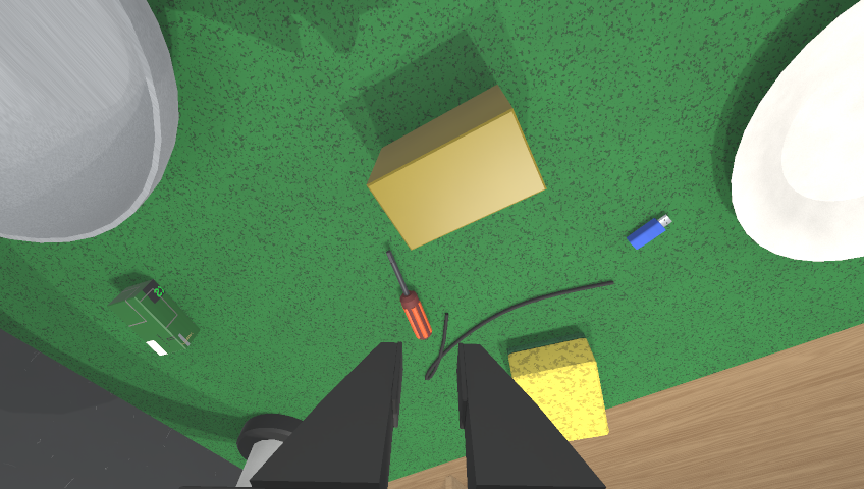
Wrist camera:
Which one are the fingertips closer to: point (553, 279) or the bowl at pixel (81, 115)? Point (553, 279) is nearest.
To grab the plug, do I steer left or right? The answer is right.
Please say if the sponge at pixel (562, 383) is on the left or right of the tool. Should be right.
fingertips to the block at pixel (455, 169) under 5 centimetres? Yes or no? No.
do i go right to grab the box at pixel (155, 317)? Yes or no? No.
